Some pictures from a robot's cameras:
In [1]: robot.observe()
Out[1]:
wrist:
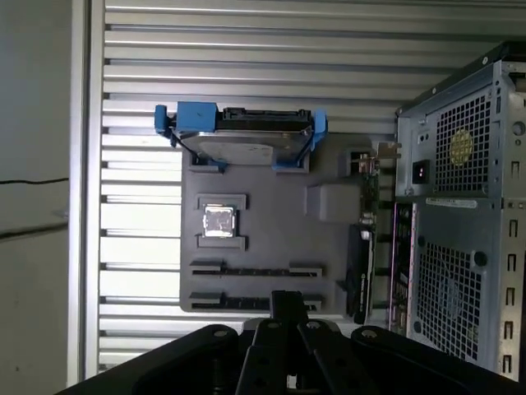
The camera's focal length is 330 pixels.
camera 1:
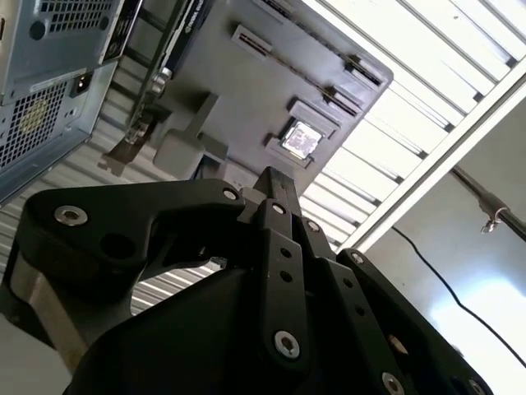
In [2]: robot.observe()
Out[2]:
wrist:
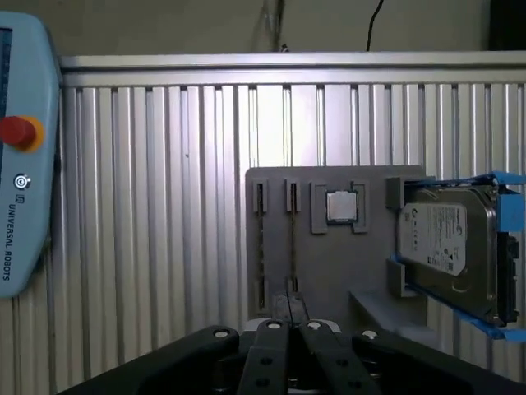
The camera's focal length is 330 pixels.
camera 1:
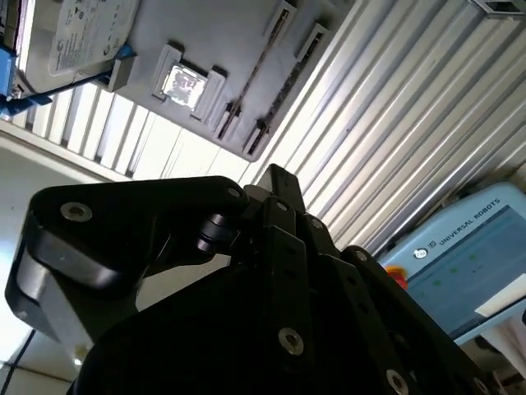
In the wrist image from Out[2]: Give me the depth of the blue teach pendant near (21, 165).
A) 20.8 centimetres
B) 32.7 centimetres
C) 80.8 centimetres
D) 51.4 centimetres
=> B
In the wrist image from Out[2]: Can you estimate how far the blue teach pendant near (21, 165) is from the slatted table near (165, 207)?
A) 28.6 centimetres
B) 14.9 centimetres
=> B
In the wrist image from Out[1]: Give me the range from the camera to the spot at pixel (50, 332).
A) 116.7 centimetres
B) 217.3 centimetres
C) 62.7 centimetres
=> A
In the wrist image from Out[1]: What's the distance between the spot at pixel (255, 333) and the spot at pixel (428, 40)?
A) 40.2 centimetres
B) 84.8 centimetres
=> A
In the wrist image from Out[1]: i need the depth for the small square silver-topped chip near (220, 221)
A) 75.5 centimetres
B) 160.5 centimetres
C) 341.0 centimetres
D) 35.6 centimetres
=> D
